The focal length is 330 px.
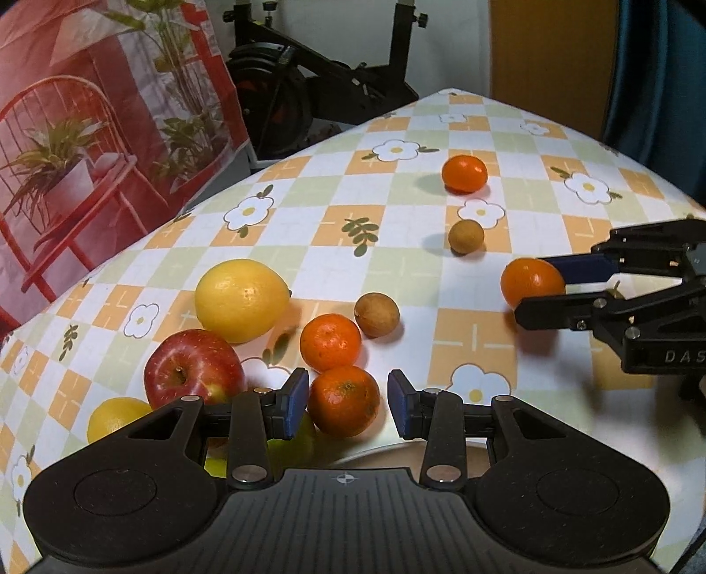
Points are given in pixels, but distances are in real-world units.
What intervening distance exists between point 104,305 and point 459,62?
1.394 meters

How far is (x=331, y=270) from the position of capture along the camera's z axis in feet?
0.838

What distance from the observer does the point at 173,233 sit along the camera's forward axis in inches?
13.36

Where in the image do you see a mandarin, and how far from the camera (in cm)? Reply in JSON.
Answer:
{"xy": [464, 173], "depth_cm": 26.6}

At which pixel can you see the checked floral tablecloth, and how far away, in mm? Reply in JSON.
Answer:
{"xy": [472, 340], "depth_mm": 198}

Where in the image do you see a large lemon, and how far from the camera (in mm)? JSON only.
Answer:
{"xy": [242, 299], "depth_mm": 197}

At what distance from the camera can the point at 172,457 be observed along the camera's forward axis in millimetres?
61

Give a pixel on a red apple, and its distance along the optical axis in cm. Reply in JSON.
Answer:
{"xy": [194, 370], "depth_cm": 15.6}

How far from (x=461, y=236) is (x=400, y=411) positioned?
15.6 cm

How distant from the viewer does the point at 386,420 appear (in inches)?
7.06

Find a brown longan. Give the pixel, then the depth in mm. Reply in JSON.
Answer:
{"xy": [377, 314], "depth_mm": 197}

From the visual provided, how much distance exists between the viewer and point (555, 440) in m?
0.064

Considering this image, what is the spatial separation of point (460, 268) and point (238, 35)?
4.095ft

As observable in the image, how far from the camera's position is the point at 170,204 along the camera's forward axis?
0.865m

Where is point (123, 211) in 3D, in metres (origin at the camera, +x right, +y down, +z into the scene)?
(-0.582, -0.228, 0.701)

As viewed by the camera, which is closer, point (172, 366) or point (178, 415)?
point (178, 415)

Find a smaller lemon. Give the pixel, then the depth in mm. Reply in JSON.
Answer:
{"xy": [115, 417], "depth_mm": 150}

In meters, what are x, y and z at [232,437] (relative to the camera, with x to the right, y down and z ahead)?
(-0.028, 0.035, 0.074)

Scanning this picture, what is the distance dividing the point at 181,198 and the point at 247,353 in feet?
2.897

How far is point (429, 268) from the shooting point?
24.0 centimetres

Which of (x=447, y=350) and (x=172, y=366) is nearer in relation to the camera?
(x=172, y=366)

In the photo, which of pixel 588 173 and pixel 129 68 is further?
pixel 129 68

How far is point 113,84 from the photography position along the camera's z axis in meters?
0.549
